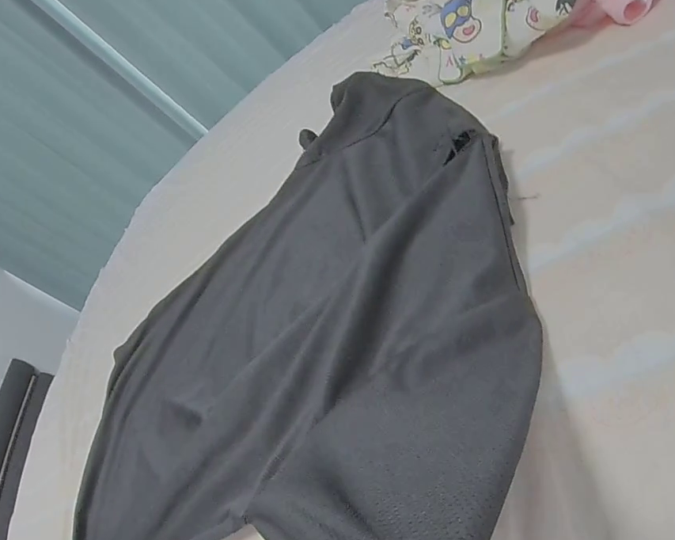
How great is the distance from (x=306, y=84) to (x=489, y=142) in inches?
26.22

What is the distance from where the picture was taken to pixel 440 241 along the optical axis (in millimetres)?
240

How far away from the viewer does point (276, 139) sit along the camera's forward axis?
697mm

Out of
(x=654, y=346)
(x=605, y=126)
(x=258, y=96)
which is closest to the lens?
(x=654, y=346)

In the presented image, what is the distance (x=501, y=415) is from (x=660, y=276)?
0.095 meters

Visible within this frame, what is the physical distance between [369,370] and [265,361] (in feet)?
0.319

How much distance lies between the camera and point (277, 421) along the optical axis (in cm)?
24.5

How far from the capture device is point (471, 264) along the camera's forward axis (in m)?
0.211

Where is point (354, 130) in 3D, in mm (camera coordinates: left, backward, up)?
(-14, -438, 146)

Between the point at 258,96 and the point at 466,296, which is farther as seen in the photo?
the point at 258,96

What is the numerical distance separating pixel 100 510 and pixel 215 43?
65.84 inches

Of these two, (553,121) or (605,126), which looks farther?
(553,121)

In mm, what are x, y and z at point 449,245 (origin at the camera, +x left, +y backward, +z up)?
(-63, -233, 16)

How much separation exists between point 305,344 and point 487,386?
0.132 meters

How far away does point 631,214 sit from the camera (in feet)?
0.570

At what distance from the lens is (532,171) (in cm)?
24.0

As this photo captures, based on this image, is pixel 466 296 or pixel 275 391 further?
pixel 275 391

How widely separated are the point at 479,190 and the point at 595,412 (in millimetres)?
153

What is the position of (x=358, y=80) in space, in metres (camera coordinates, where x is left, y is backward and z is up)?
(-0.016, -0.446, 0.205)

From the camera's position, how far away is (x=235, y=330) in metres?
0.364

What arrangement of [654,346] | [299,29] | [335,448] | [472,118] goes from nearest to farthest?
1. [654,346]
2. [335,448]
3. [472,118]
4. [299,29]

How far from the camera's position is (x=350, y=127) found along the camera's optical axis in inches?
17.42

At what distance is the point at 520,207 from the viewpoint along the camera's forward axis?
9.02 inches
